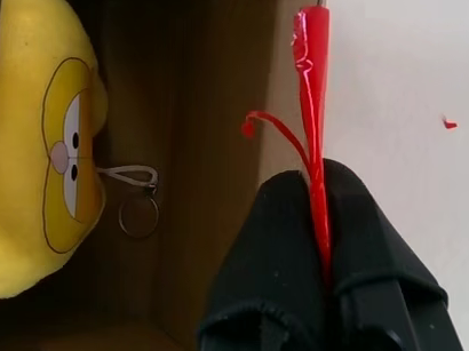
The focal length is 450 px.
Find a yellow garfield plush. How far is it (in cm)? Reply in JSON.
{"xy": [38, 194], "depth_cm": 11.2}
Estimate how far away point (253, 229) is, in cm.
6.6
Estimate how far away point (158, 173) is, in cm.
19.0
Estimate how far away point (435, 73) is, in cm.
22.3
